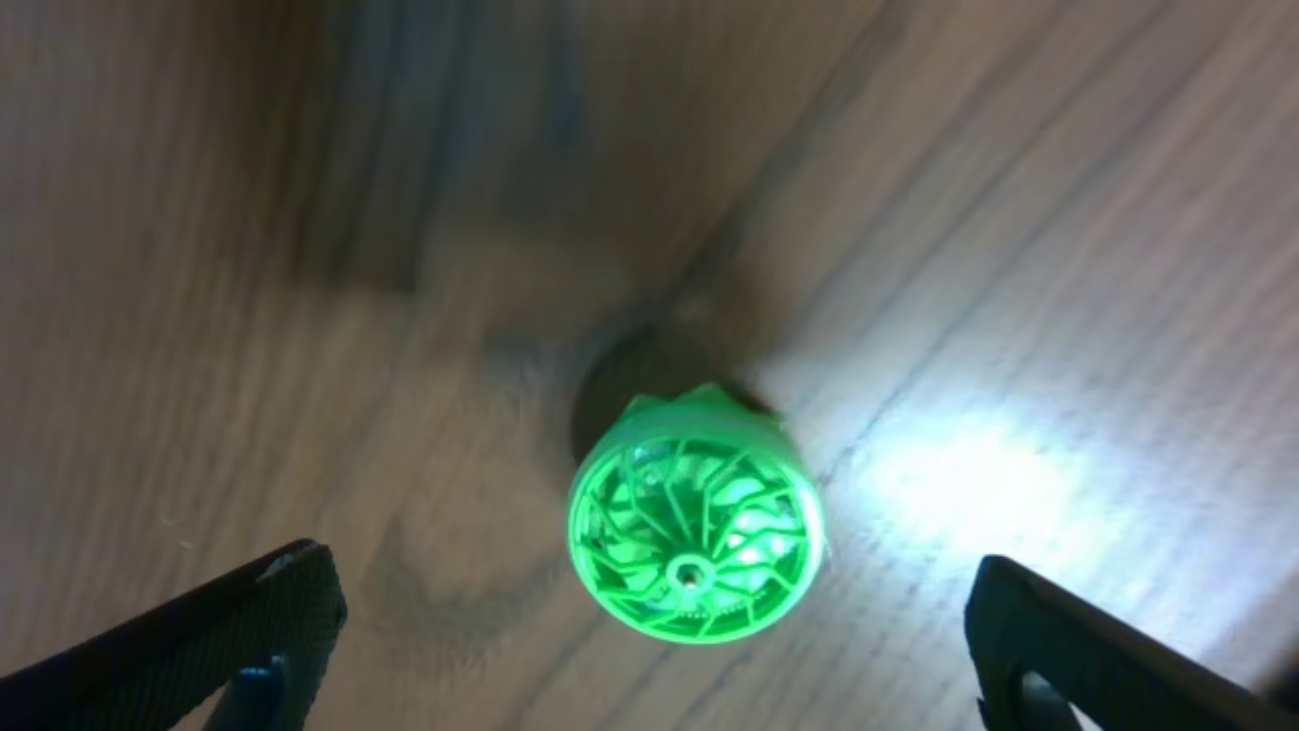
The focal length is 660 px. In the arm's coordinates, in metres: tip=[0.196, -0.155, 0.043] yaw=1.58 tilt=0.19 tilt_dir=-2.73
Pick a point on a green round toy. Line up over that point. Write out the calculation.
Green round toy: pixel (697, 520)
Spot straight below the gripper: (655, 507)
Gap right in the image ~ 0.008 m
Gap up in the image ~ -0.002 m
Image right, in the arm's axes = (cos(yaw), sin(yaw)) = (cos(1.58), sin(1.58)) = (-0.009, 1.000)
Image up, in the arm's axes = (-sin(yaw), cos(yaw)) = (-1.000, -0.009)
Move = gap right * image right + gap up * image up = 0.008 * (-0.009, 1.000) + (-0.002) * (-1.000, -0.009) = (0.002, 0.008) m
New position = tip + move = (0.196, -0.155) + (0.002, 0.008) = (0.198, -0.147) m
Length of the move = sqrt(0.002**2 + 0.008**2) = 0.008 m
Already lined up (within 0.02 m)? 0.008 < 0.02, so yes
